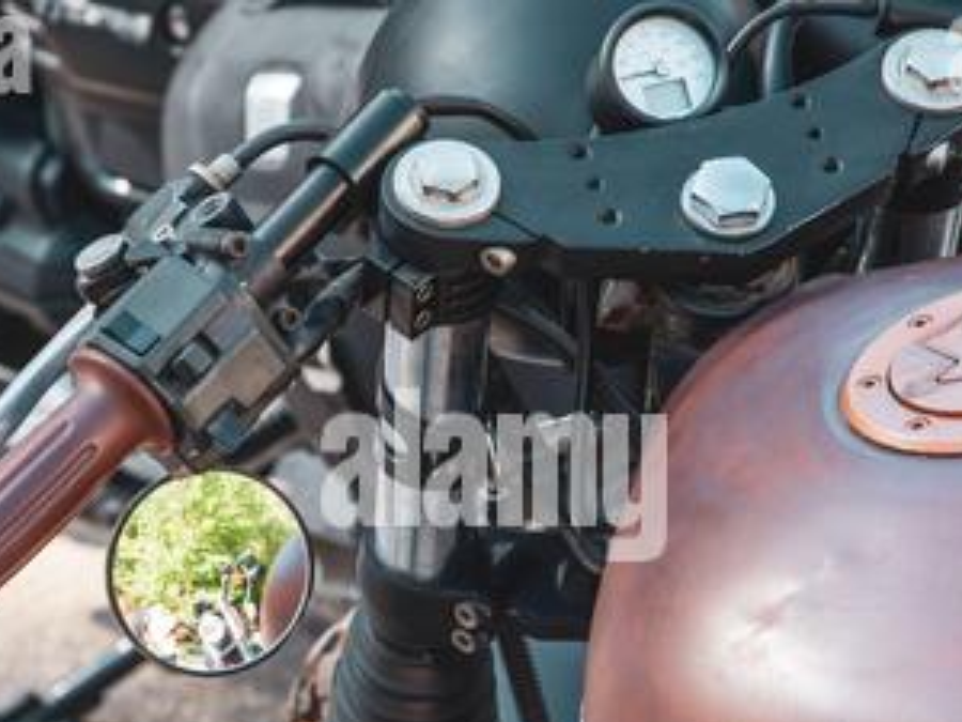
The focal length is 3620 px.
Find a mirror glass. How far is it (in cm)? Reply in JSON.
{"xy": [210, 572], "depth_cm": 145.5}
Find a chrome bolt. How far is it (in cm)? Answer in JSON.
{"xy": [937, 72], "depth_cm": 145.3}
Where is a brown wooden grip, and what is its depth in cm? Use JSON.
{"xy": [36, 486], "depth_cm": 134.5}
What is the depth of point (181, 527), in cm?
145.2
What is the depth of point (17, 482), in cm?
134.4
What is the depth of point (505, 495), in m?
1.596
